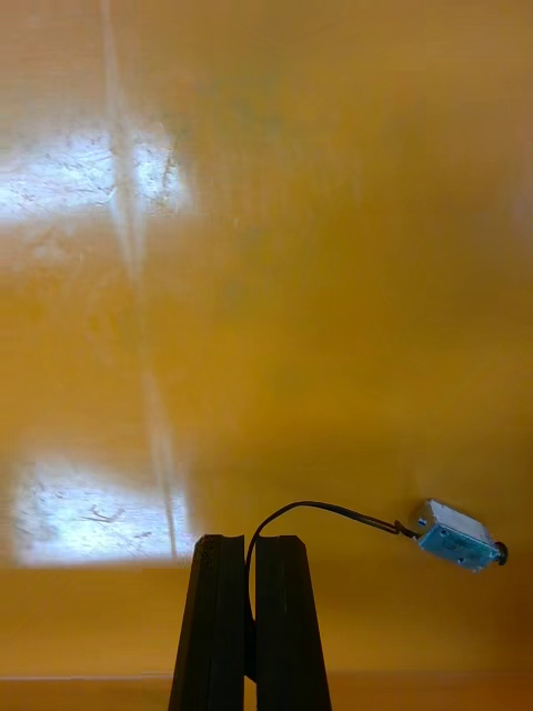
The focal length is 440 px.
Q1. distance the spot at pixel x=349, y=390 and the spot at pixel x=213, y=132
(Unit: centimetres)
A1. Just about 7.2 centimeters.

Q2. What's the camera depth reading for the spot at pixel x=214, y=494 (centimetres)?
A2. Estimated at 13.0 centimeters.

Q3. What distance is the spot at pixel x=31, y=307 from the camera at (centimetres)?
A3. Close to 11.1 centimeters.

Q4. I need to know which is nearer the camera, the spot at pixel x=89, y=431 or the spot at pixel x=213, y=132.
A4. The closer one is the spot at pixel x=213, y=132.

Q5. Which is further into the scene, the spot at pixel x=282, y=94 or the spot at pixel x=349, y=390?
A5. The spot at pixel x=349, y=390, by depth.

